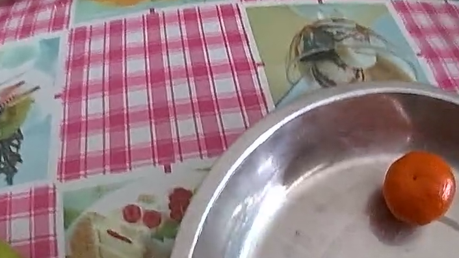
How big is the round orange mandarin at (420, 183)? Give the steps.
Real size ≈ 3.8 cm
Endpoints: (408, 226), (429, 152)
Size in pixels = √((429 - 408)² + (226 - 152)²) = 77 px
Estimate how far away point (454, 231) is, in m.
0.201
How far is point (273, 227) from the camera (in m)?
0.192
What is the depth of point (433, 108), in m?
0.205
